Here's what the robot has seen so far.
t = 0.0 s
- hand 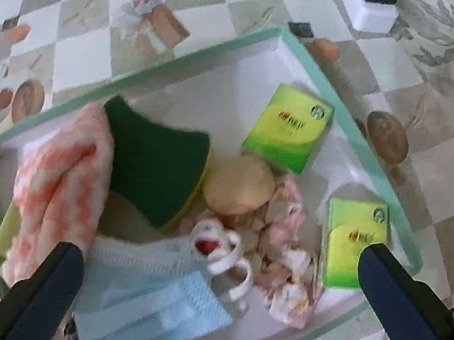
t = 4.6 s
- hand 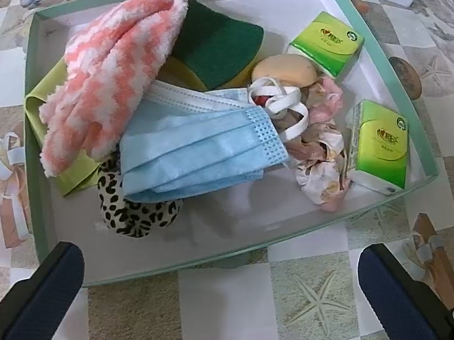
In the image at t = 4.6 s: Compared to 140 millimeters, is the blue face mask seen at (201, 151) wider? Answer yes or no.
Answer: no
